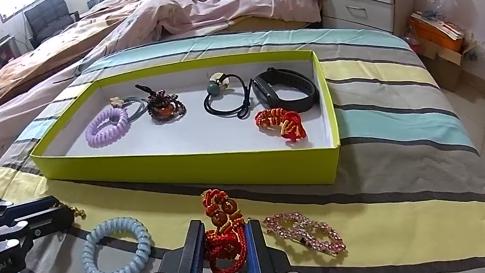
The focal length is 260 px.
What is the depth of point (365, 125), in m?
0.198
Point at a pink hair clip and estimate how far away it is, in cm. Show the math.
Location: (303, 230)
Edges: (302, 244), (311, 219)
Apparent span = sqrt((311 - 302)^2 + (244 - 219)^2) = 27 px
Physical span: about 1.5 cm
Depth = focal length * physical span / apparent span = 260 * 1.5 / 27 = 14.4 cm
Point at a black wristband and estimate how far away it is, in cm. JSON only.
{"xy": [284, 77], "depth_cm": 25.5}
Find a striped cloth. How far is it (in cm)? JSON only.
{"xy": [410, 203], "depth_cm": 14.2}
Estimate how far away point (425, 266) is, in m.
0.111
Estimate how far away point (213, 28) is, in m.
0.877
